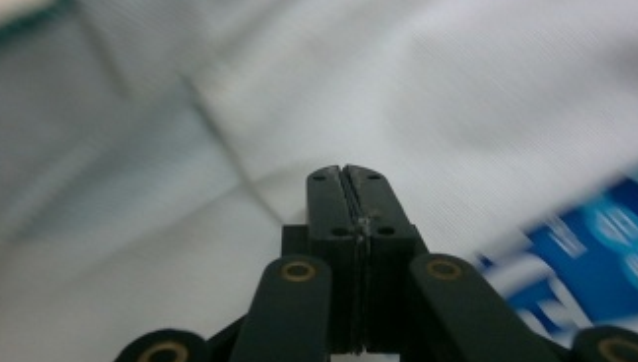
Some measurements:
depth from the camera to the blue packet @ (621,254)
Around 0.136 metres.

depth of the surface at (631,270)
Around 0.135 metres.

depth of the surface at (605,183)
Around 0.143 metres.

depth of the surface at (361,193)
Around 0.099 metres.

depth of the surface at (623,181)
Around 0.143 metres.

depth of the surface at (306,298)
Around 0.066 metres.

